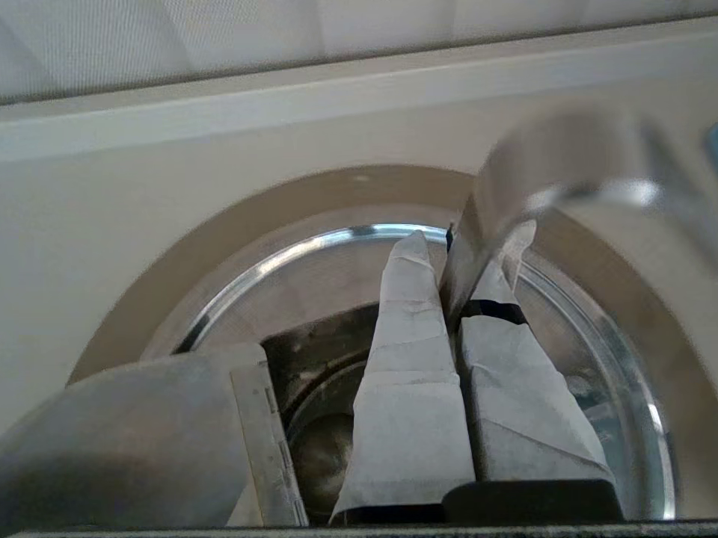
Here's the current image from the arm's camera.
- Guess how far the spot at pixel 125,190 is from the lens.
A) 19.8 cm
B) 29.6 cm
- B
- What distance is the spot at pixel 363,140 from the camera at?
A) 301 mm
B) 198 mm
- A
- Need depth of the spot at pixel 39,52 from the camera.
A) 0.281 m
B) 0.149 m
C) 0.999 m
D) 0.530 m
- A
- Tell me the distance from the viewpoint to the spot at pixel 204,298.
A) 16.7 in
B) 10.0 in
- B
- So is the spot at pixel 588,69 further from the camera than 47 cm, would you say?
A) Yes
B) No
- B
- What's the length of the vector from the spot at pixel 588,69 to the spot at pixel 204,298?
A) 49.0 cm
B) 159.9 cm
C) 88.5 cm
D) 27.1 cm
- D
